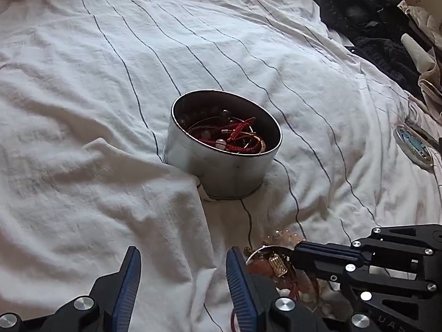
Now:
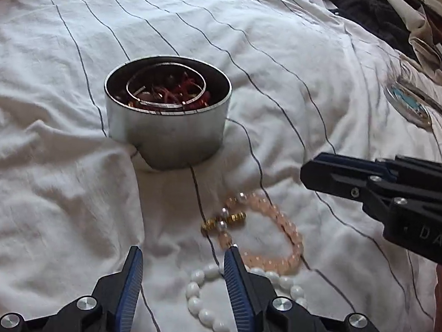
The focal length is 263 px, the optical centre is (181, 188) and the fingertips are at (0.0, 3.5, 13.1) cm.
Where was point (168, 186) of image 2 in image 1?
[226, 216]
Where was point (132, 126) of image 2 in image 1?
[198, 158]
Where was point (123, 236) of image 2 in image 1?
[191, 259]
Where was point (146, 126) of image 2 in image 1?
[214, 161]
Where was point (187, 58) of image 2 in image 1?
[237, 96]
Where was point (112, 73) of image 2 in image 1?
[174, 103]
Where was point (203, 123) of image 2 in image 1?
[258, 162]
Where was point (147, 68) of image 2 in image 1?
[207, 103]
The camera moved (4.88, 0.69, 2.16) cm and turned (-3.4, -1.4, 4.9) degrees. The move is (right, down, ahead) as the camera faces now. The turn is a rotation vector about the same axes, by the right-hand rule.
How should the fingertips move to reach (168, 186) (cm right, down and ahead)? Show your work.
Match in image 1: (226, 216)
Lens distortion: small
Without the rotation = (226, 216) rotated by (3.4, 1.4, -4.9) degrees = (234, 196)
Shift in x = 234 − 168 = 66 px
Pixels from centre = 234 − 181 = 53 px
Depth = (focal length × move right − pixels from centre × move ahead) ÷ shift = (263 × 4.88 − 53 × 2.16) ÷ 66 = (1283.44 − 114.48) ÷ 66 = 1168.96 ÷ 66 = 17.7 cm
Right of the camera = (x − centre x) × depth ÷ focal length = (168 − 181) × 17.7 ÷ 263 = -0.9 cm
Down from the camera = (y − centre y) × depth ÷ focal length = (186 − 188) × 17.7 ÷ 263 = -0.1 cm
Offset = (right, down, depth) − fingertips = (-0.9, -0.1, 17.7) − (0.0, 3.5, 13.1) = (-0.9, -3.6, 4.6) cm
Between the fingers? no
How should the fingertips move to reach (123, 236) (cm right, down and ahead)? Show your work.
Match in image 1: (191, 259)
Lens distortion: small
Without the rotation = (191, 259) rotated by (3.4, 1.4, -4.9) degrees = (203, 241)
Shift in x = 203 − 123 = 80 px
Pixels from centre = 203 − 181 = 22 px
Depth = (focal length × move right − pixels from centre × move ahead) ÷ shift = (263 × 4.88 − 22 × 2.16) ÷ 80 = (1283.44 − 47.52) ÷ 80 = 1235.92 ÷ 80 = 15.4 cm
Right of the camera = (x − centre x) × depth ÷ focal length = (123 − 181) × 15.4 ÷ 263 = -3.4 cm
Down from the camera = (y − centre y) × depth ÷ focal length = (236 − 188) × 15.4 ÷ 263 = 2.8 cm
Offset = (right, down, depth) − fingertips = (-3.4, 2.8, 15.4) − (0.0, 3.5, 13.1) = (-3.4, -0.7, 2.3) cm
Between the fingers? no
